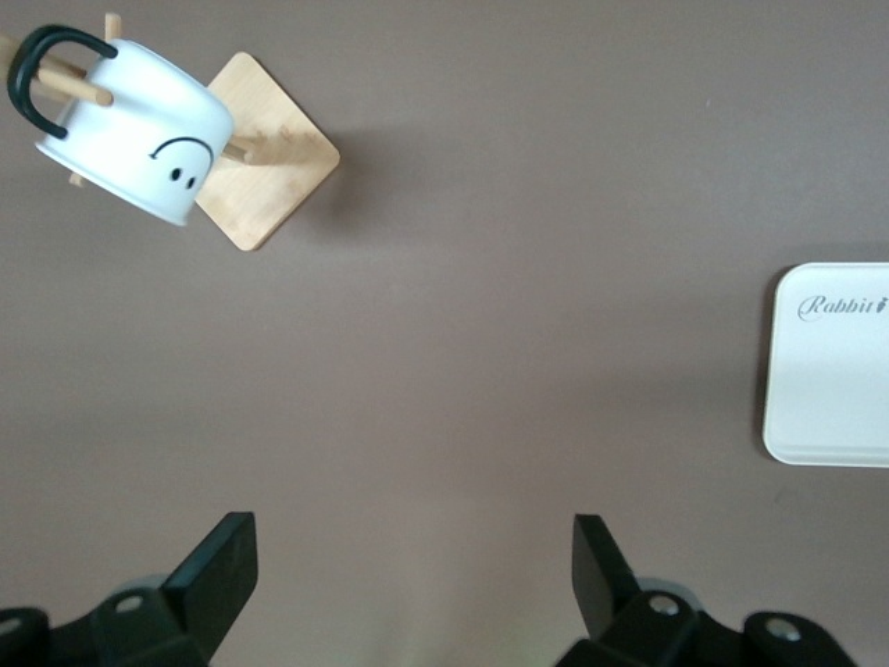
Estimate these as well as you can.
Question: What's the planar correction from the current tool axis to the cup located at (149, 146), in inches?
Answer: Left by 6.9 in and up by 6.5 in.

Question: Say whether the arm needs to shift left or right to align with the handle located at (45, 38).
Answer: Left.

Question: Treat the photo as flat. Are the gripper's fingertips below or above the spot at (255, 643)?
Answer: Above.

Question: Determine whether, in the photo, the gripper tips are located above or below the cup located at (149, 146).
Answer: Below.

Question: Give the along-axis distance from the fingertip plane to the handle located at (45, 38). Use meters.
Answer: 0.154 m.

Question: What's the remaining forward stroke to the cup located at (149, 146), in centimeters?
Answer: 18.1 cm.

